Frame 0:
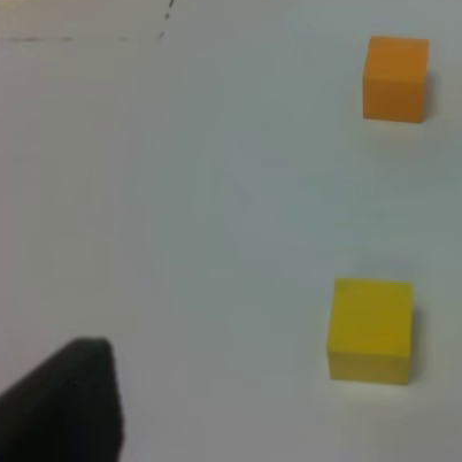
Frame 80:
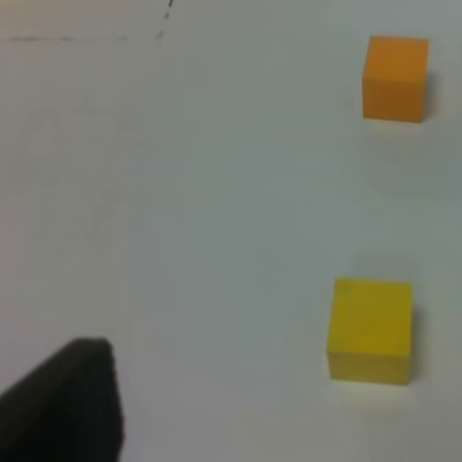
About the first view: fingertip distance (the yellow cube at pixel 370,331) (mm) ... 171
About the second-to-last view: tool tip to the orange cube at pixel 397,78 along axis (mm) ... 264
